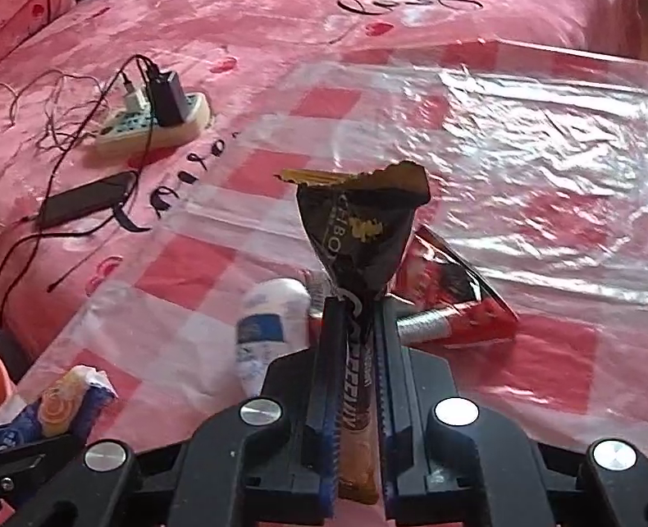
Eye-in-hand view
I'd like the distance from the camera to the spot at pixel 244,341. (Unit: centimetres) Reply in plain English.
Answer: About 24.9 centimeters from the camera.
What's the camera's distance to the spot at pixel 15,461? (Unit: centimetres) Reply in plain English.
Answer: Depth: 16.0 centimeters.
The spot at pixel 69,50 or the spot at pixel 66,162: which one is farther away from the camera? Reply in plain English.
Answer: The spot at pixel 69,50 is further away.
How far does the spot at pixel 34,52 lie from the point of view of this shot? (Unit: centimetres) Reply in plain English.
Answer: Around 121.8 centimeters.
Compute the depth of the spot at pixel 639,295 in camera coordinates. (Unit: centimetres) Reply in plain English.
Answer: About 24.6 centimeters from the camera.
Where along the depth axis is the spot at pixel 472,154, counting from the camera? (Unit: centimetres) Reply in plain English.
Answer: About 36.2 centimeters.
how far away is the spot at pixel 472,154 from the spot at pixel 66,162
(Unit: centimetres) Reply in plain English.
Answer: My estimate is 60.6 centimeters.
